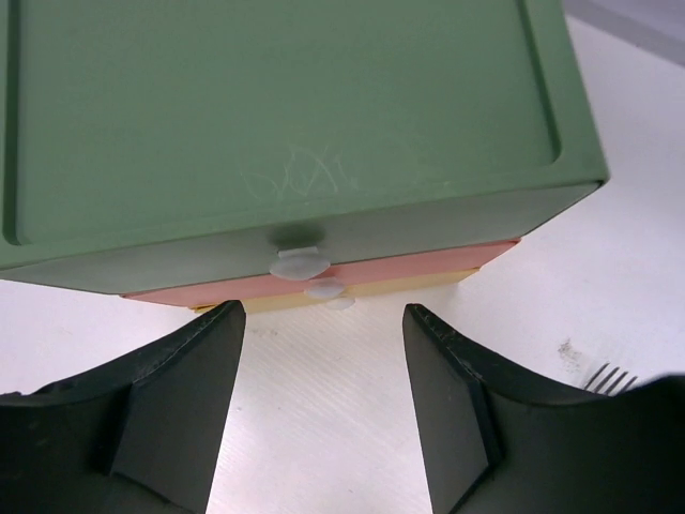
Pulling the green drawer seen at (188,139) to centre it in the picture: is the leading edge its left or right side? Format: JSON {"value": "right"}
If you swept your gaze across the photo from one side edge to the other, which edge, left or right, should you start from to reach the silver fork seen at (600,384) as late as possible? Format: JSON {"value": "left"}
If a grasp were aimed at the exact centre of this view, on which side of the gripper would the green drawer seen at (188,139) be, right or left? Format: JSON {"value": "left"}
